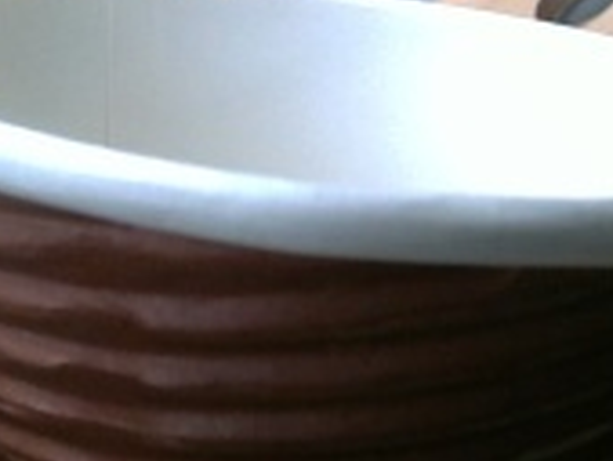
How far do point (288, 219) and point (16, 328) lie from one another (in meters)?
0.02

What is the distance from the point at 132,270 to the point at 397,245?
1.5cm

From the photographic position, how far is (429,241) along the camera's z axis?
4.5cm

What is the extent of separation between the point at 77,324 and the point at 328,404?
0.63 inches

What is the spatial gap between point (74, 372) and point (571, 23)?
0.39m

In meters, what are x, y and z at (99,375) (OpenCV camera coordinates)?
(-0.013, 0.009, 0.050)

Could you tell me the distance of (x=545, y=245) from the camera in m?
0.05

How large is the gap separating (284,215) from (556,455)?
28mm

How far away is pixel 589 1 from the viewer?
398 millimetres

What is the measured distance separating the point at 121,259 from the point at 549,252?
0.03 m

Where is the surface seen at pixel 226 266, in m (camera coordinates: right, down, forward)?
(-0.005, 0.002, 0.045)

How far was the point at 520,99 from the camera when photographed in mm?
103

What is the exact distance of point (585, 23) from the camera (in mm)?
390

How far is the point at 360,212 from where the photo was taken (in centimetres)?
4.4

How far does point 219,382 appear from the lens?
49 mm

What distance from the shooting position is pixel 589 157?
0.10 metres

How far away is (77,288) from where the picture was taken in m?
0.05

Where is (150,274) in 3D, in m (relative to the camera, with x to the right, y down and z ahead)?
(-0.009, 0.003, 0.046)
